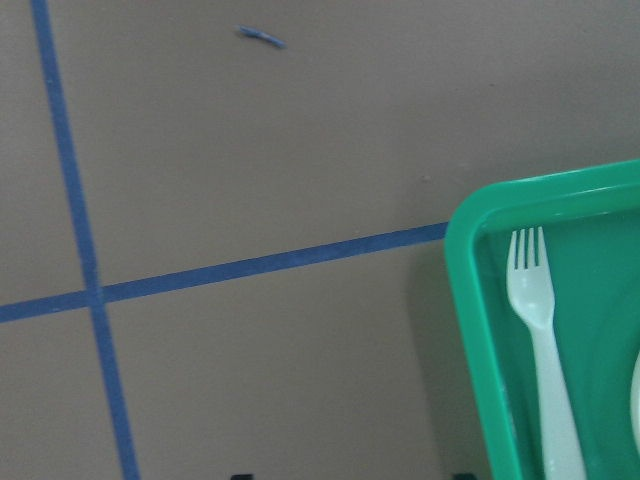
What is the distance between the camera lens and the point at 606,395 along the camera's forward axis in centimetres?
26.9

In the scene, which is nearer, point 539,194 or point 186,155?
point 539,194

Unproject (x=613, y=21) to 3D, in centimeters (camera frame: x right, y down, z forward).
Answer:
(18.1, -13.6, 28.4)

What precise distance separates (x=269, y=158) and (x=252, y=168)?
0.012 m

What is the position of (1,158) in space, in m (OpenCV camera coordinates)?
(-0.194, -0.051, 0.281)

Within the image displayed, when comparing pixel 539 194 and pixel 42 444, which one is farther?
pixel 42 444

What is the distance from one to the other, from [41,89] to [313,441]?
268mm

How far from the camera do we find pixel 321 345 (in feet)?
0.901

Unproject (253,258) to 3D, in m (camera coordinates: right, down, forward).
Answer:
(-0.040, 0.010, 0.277)

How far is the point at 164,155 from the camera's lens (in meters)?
0.281

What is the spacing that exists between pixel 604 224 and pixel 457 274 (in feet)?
0.345

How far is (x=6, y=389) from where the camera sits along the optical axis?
0.274 meters

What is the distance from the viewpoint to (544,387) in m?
0.260

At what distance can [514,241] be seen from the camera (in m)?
0.270

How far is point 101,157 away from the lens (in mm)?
281

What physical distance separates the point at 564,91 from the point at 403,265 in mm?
145

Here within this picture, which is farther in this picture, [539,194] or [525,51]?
[525,51]

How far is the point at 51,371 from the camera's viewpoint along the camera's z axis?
274 millimetres

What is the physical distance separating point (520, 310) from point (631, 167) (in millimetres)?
95

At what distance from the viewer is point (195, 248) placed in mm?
278

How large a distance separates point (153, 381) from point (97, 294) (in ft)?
0.202
